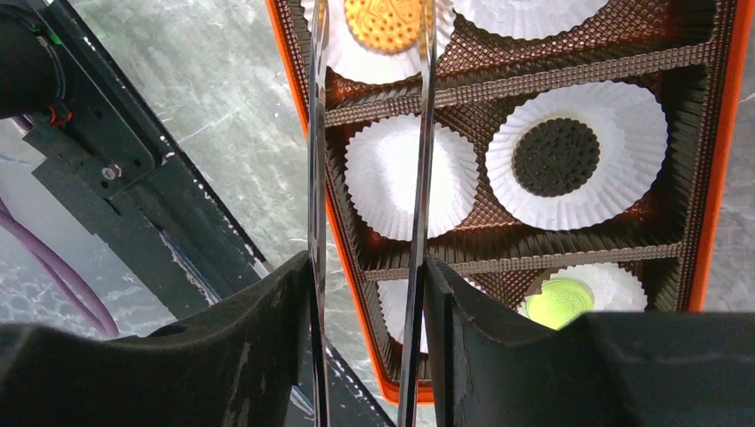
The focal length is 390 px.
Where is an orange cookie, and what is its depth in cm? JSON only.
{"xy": [384, 22], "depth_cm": 21.1}
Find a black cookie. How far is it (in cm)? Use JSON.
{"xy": [556, 156], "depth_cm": 23.3}
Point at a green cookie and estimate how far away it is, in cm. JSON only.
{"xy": [559, 301], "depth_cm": 27.9}
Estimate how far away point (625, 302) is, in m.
0.266
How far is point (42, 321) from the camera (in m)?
0.398
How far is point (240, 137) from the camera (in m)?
0.274
